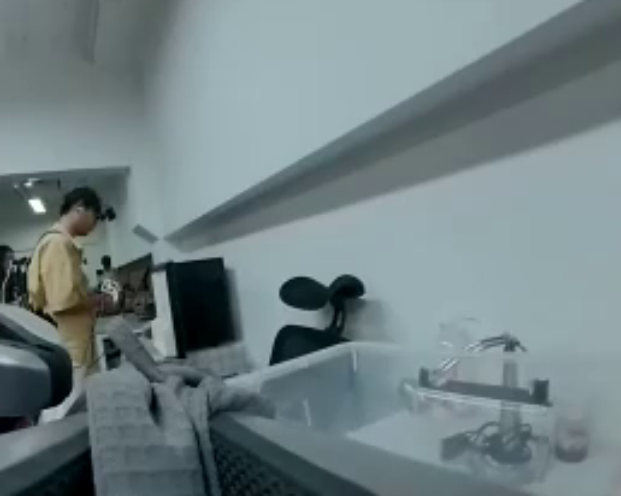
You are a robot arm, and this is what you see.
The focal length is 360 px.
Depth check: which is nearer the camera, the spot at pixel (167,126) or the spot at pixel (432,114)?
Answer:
The spot at pixel (432,114)
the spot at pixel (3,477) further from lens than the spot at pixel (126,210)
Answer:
No
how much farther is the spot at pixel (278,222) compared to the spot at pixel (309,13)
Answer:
Roughly 59.5cm
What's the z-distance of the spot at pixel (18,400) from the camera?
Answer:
Roughly 9.7cm
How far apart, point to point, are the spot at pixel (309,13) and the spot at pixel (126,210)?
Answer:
Roughly 251.1cm
